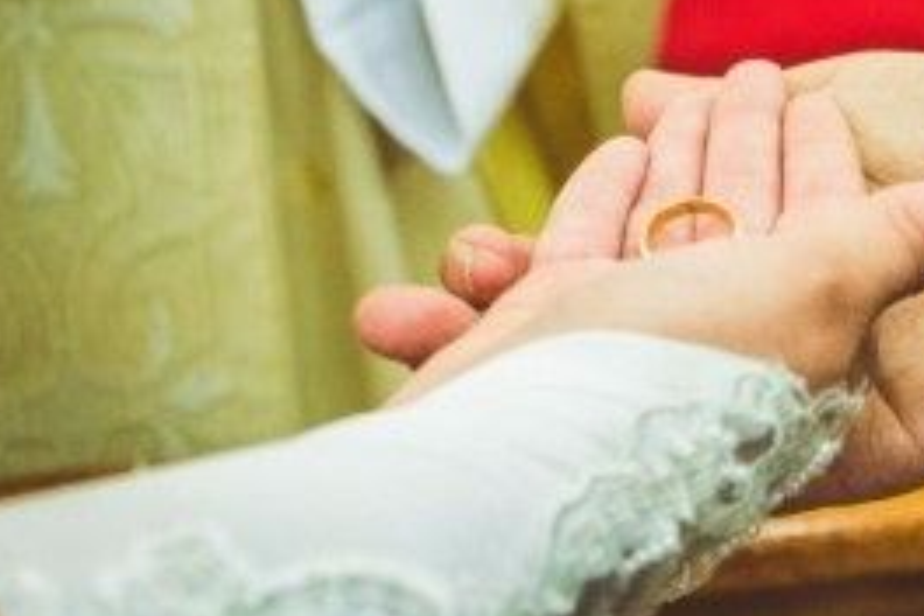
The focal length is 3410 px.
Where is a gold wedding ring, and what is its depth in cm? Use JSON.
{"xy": [684, 215], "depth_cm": 75.6}
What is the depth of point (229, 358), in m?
0.976
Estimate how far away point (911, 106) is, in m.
0.831
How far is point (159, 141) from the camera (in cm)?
96.6
